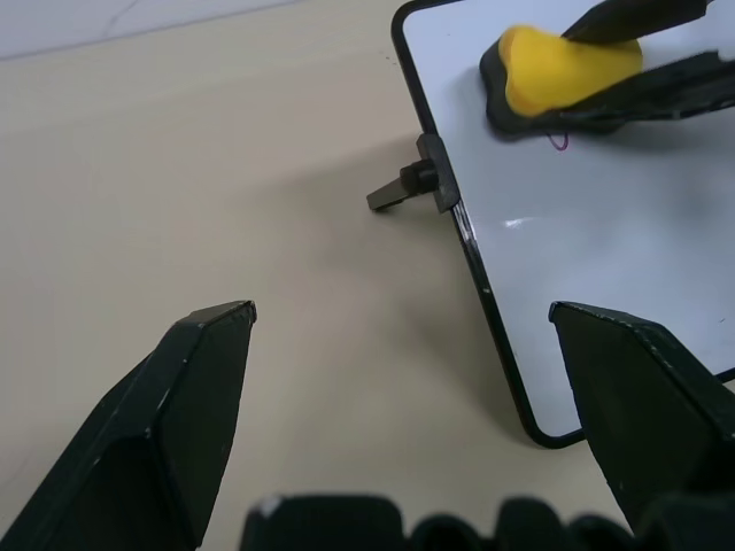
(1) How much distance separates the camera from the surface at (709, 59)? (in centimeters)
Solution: About 14.9 centimeters
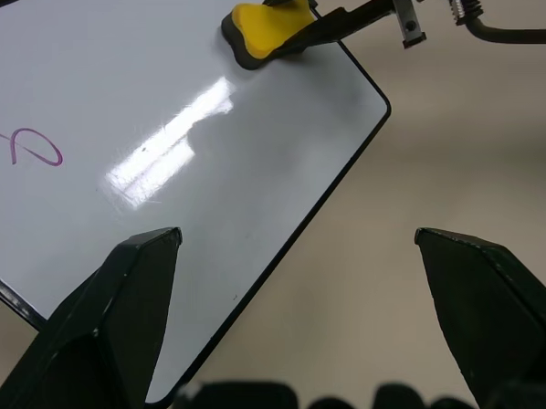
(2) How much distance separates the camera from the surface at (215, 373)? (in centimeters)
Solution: About 18.1 centimeters
